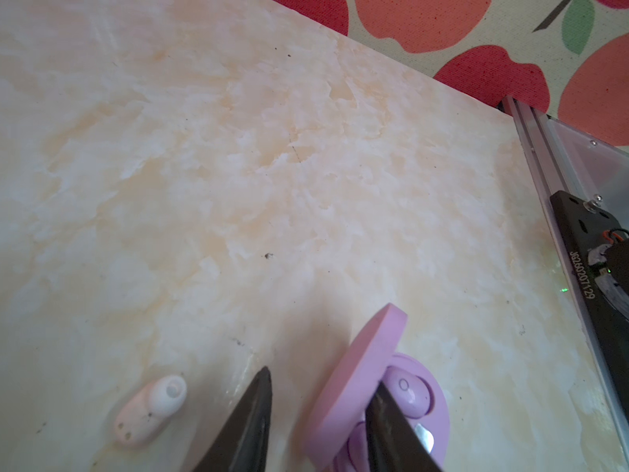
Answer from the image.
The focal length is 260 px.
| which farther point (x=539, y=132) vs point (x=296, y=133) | Point (x=539, y=132) |
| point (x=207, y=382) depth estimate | 4.5in |
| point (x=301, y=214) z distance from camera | 6.9in |
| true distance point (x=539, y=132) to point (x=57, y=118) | 20.3in |
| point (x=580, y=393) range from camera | 6.3in |
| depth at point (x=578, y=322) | 7.5in |
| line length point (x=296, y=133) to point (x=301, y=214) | 3.1in |
